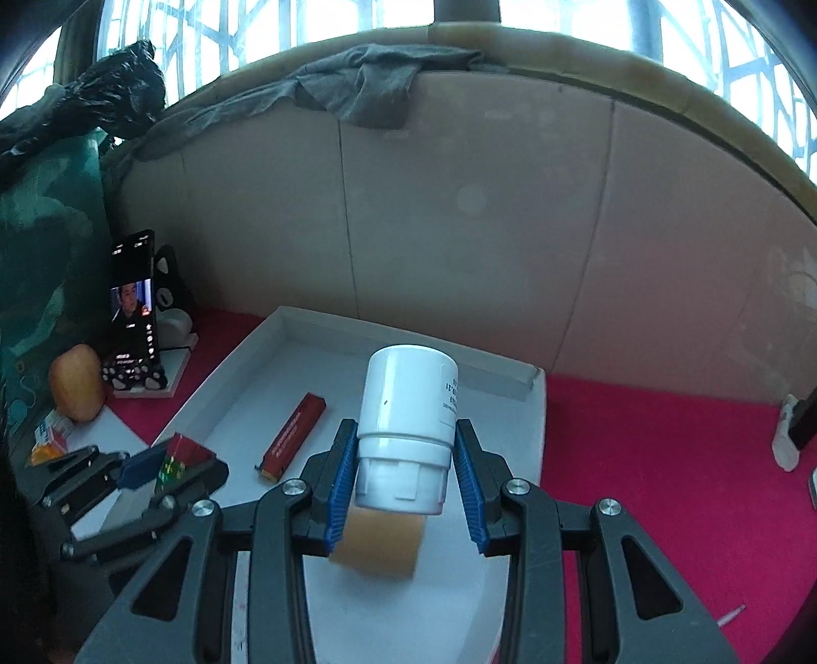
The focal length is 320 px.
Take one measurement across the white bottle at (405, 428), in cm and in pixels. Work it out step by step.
Actual size ~ 3.3 cm
Edges: (358, 423), (454, 434)
Apparent size = sqrt((454 - 358)**2 + (434 - 423)**2) = 97 px
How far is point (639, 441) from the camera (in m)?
0.21
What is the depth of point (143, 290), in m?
0.24
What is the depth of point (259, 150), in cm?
21.2
